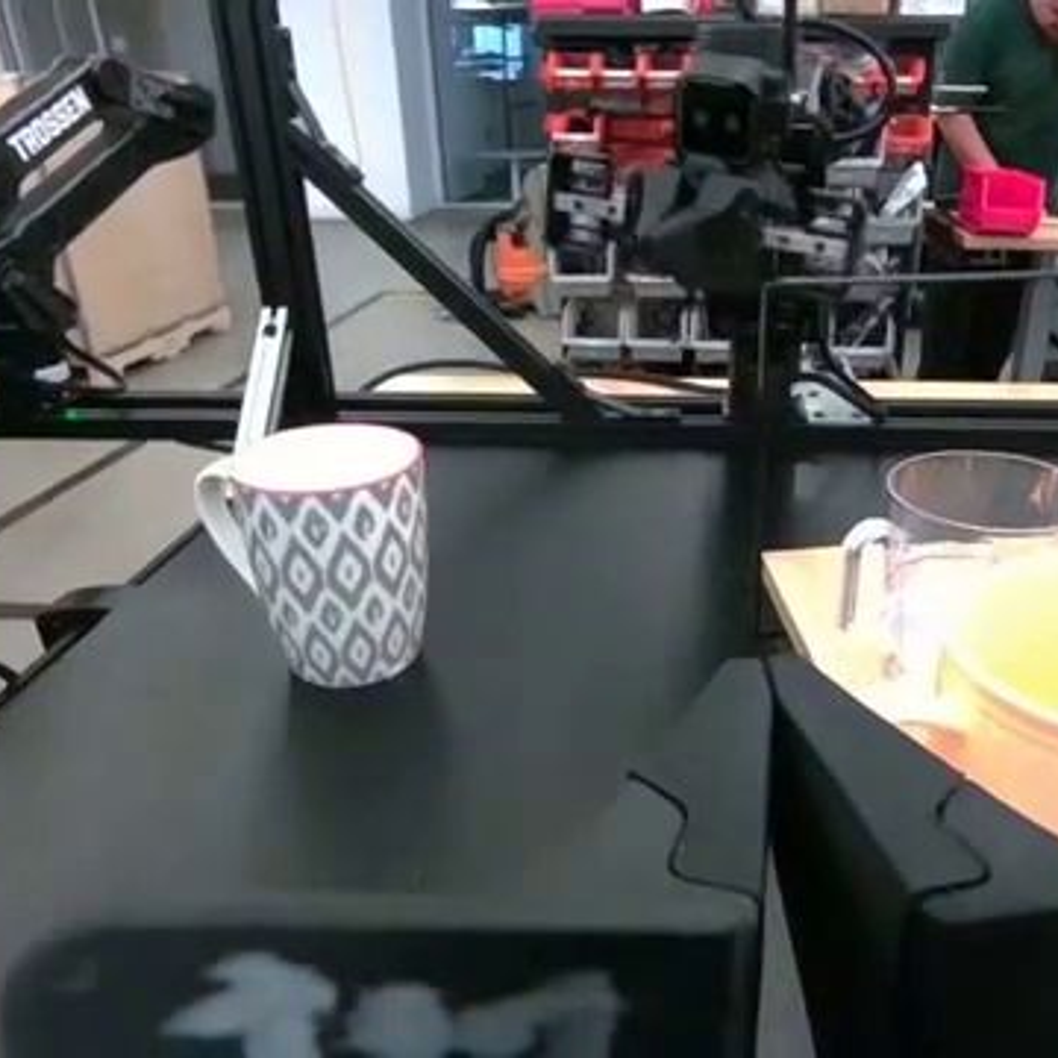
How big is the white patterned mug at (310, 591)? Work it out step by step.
True span ≈ 12.1 cm
Endpoints: (310, 427), (310, 683)
Span in pixels = 683 − 427 = 256 px
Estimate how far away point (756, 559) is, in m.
0.57
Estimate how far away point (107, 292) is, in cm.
360.0
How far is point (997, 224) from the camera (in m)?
2.31
